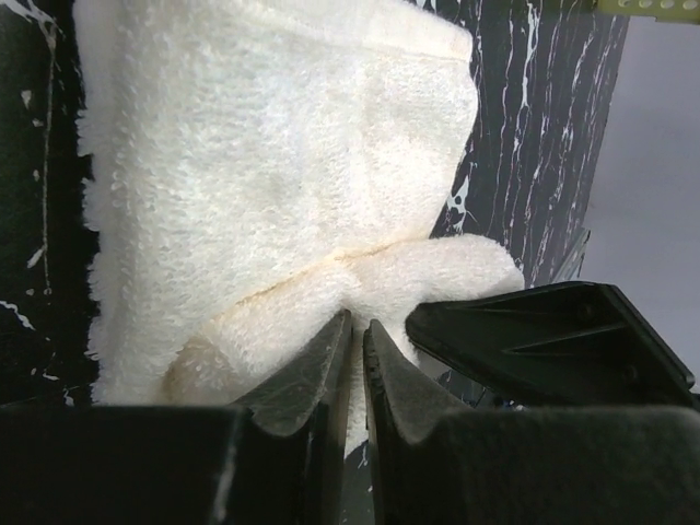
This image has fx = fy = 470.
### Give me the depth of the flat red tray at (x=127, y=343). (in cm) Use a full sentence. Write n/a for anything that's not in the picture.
n/a

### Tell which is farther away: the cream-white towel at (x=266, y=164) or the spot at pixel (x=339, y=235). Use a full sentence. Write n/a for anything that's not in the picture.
Between the cream-white towel at (x=266, y=164) and the spot at pixel (x=339, y=235), the more distant from the lens is the spot at pixel (x=339, y=235).

